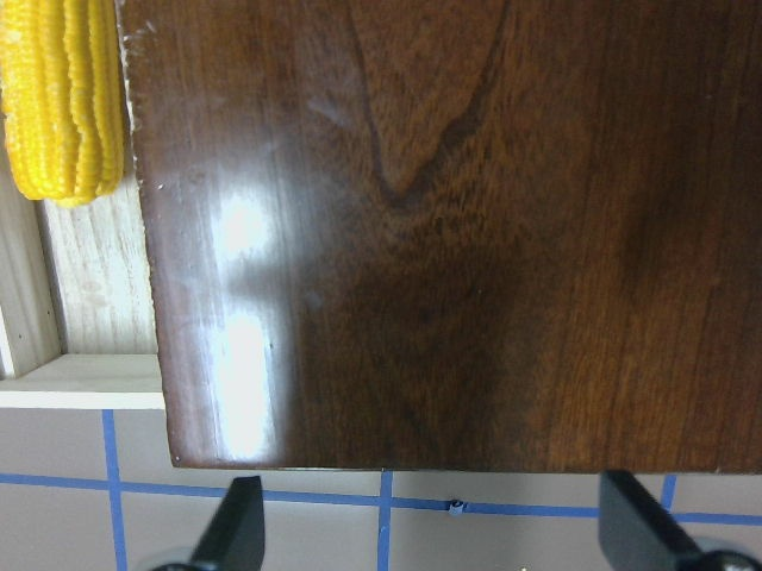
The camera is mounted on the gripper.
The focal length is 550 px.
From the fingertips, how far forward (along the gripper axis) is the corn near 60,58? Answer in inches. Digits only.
5.9
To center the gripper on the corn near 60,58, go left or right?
left
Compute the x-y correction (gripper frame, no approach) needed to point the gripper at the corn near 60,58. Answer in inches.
7.3 left; 6.4 up
